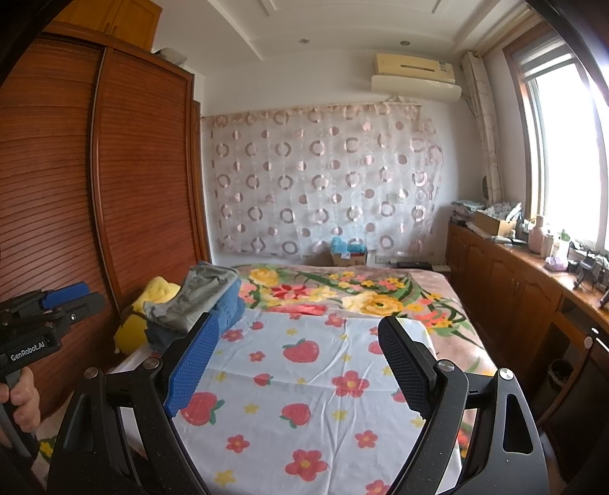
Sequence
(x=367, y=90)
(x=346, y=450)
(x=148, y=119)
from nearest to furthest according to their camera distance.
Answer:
(x=346, y=450)
(x=148, y=119)
(x=367, y=90)

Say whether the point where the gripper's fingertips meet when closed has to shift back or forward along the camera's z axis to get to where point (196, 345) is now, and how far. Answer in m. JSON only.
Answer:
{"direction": "back", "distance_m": 0.041}

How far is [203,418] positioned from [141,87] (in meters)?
1.325

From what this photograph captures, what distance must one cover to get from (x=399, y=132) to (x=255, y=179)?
1.438 meters

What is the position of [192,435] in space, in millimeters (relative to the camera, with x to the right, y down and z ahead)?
(-168, 290, 259)

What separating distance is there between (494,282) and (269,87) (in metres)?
2.570

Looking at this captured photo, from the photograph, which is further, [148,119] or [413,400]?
[148,119]

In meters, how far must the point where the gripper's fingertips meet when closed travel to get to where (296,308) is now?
1.030

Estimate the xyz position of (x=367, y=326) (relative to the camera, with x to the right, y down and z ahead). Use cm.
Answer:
(16.9, 18.2, 53.9)

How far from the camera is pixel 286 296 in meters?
1.281

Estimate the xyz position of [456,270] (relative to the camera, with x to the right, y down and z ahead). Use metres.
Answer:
(1.446, 0.165, 1.791)

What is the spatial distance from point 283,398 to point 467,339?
0.839m

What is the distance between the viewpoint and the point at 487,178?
4.925 feet

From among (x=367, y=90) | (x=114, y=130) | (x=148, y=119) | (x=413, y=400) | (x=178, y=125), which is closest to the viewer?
(x=413, y=400)

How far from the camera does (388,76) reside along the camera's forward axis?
1465 millimetres

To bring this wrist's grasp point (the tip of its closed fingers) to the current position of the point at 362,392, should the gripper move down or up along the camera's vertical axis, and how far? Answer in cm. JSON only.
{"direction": "down", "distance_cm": 21.2}

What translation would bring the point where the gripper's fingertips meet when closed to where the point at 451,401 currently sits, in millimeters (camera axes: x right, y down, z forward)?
(48, 11, -77)

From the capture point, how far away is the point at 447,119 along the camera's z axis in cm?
164.9

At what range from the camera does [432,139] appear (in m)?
1.739

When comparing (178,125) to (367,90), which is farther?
(367,90)

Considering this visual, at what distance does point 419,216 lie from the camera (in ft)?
6.414

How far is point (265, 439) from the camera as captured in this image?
26.6cm

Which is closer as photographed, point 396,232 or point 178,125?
point 178,125

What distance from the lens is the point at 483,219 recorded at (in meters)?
1.397

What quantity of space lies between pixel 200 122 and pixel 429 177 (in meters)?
2.375

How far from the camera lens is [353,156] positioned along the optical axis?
195.3cm

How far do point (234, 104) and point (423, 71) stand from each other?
6.162 feet
